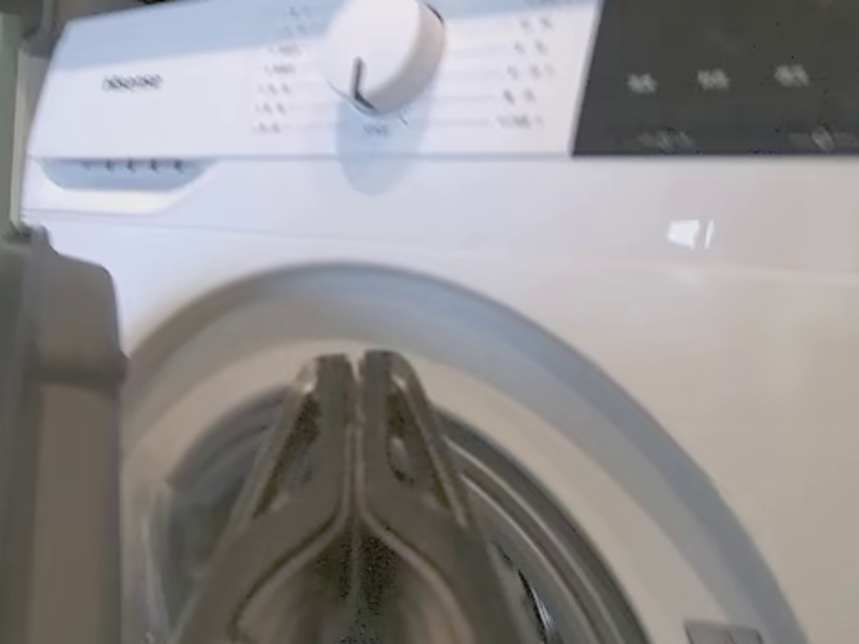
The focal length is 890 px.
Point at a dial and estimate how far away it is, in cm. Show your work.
Location: (383, 48)
Endpoints: (342, 93), (423, 2)
Span in pixels = sqrt((423 - 342)^2 + (93 - 2)^2) = 122 px
Actual span: about 5.0 cm
Depth = focal length * actual span / span in pixels = 890 * 5.0 / 122 = 36.5 cm
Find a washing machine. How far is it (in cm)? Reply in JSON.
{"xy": [841, 426], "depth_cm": 27.0}
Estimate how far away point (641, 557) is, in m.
0.324
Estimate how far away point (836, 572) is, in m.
0.273
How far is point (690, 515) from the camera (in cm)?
31.0
